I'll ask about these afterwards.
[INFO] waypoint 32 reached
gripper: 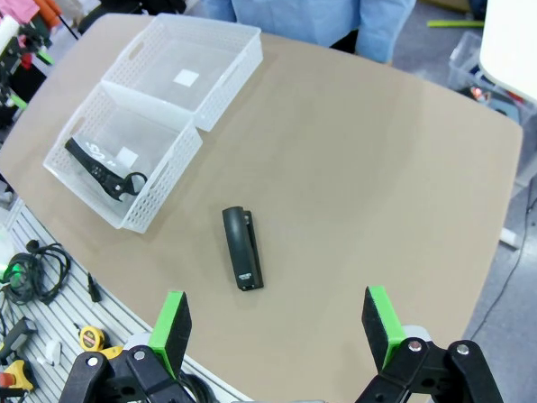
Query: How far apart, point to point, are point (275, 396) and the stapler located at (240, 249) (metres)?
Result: 0.215 m
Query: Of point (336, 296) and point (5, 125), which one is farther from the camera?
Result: point (5, 125)
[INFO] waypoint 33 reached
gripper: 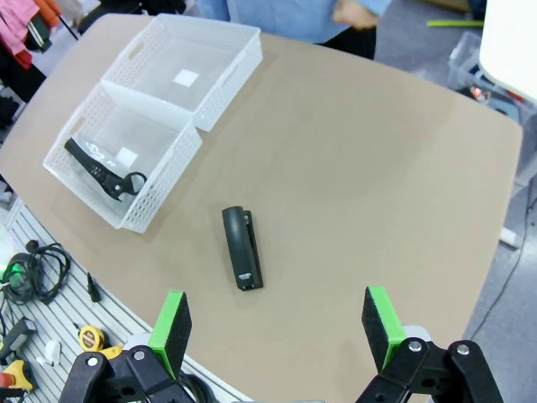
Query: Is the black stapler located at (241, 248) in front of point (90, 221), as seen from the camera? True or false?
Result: true
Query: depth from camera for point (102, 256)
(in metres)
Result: 0.535 m
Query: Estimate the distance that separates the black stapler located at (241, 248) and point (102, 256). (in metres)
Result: 0.285 m
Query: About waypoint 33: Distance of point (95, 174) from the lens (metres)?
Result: 0.479 m
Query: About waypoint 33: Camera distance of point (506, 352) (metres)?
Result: 1.016 m
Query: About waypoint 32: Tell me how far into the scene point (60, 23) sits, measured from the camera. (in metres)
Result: 1.497 m
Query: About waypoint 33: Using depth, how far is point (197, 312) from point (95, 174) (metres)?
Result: 0.271 m
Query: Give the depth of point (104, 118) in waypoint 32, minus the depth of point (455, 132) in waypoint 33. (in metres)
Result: 0.171 m
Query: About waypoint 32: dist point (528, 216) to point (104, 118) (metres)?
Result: 1.689 m
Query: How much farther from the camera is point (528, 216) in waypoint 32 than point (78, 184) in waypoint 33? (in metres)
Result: 0.611 m
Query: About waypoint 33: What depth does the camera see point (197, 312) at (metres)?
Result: 0.464 m
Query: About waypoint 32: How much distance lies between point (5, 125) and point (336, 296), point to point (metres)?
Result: 3.368 m
